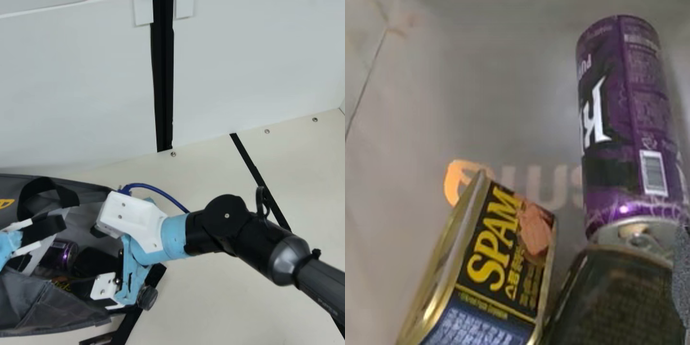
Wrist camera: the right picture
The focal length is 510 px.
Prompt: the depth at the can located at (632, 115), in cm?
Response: 27.9 cm

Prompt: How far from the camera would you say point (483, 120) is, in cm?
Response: 35.5 cm

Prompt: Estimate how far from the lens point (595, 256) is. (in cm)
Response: 23.0 cm

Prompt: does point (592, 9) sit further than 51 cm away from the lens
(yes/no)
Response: no

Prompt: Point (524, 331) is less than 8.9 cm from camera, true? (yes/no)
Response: no

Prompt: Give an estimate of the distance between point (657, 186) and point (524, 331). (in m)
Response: 0.096 m

